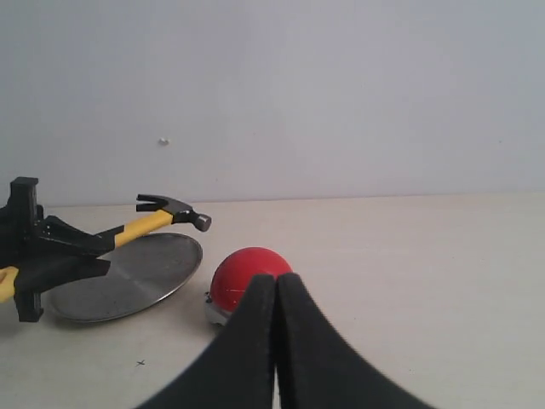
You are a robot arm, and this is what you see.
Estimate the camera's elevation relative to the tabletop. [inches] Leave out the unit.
12
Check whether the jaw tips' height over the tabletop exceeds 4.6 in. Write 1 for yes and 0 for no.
1
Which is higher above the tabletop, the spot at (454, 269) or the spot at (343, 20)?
spot at (343, 20)
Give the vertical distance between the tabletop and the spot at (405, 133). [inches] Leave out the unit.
4
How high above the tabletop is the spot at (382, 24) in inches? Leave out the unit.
11
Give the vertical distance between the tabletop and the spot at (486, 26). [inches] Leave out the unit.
10
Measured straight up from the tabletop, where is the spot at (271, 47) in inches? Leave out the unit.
11
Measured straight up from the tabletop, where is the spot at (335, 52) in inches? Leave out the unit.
10
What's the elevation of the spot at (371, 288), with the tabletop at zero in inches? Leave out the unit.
0
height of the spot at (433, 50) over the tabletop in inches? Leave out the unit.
9
